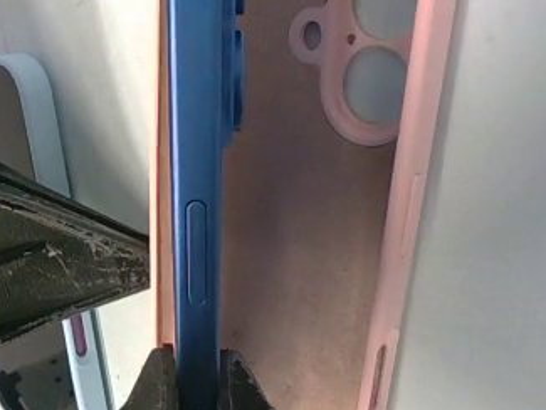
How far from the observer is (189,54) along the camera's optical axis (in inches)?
3.72

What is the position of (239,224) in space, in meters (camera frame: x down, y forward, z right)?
(0.005, 0.180, -0.009)

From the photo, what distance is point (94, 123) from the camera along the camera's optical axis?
0.21m

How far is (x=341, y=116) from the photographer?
0.15 metres

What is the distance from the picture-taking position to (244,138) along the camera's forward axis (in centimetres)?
17.3

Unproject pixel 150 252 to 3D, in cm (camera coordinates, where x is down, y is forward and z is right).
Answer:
(1.3, 18.0, -3.4)

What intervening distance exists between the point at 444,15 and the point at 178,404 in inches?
3.51

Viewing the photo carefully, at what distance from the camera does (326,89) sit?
0.512ft

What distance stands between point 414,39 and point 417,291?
54mm

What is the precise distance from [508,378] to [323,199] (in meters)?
0.06

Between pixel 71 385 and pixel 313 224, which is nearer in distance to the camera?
pixel 313 224

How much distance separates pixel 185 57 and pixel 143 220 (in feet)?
0.39

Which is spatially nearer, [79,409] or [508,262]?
[508,262]

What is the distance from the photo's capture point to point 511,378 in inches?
5.59

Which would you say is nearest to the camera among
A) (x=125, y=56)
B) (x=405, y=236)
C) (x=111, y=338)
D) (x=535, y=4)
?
(x=535, y=4)

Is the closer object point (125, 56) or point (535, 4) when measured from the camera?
point (535, 4)

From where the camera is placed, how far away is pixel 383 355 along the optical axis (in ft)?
0.53

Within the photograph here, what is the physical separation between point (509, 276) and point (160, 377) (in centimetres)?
7.4

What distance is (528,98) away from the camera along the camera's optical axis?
13.0 centimetres

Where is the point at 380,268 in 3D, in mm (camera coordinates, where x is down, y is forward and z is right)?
(15, 156, 25)

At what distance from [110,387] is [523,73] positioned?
17.7 centimetres

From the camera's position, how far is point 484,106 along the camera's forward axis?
0.443 ft

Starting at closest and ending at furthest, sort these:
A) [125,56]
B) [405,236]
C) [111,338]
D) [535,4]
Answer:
[535,4] < [405,236] < [125,56] < [111,338]
